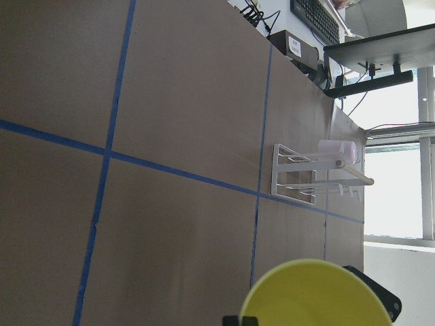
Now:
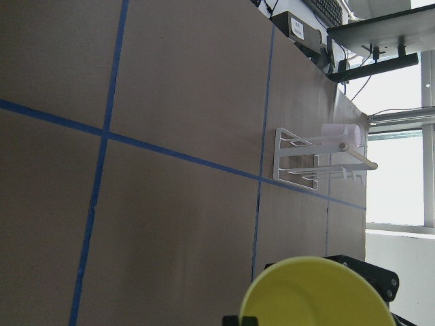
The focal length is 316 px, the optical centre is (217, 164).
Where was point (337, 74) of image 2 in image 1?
[334, 90]
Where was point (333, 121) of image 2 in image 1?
[330, 137]
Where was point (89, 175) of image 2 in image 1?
[91, 193]
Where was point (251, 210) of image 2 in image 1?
[249, 225]
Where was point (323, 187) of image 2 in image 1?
[320, 201]
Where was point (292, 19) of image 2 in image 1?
[290, 37]
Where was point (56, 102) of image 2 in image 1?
[60, 123]
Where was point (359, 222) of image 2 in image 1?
[357, 236]
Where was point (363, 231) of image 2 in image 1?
[361, 245]
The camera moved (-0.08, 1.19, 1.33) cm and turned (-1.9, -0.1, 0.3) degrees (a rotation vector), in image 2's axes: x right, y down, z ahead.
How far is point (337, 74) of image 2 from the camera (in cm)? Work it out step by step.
Same point in image 1: (334, 90)
Lens distortion: small
Without the rotation = (334, 90) rotated by (1.9, 0.1, -0.3) degrees = (335, 78)
Disparity in y = 78 - 74 = 4 px, too small to triangulate
Depth by eye: about 123.0 cm
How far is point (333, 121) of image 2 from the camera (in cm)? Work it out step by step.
Same point in image 1: (330, 137)
Lens distortion: small
Without the rotation = (330, 137) rotated by (1.9, 0.1, -0.3) degrees = (331, 126)
Disparity in y = 126 - 121 = 5 px, too small to triangulate
Depth by eye: about 108.4 cm
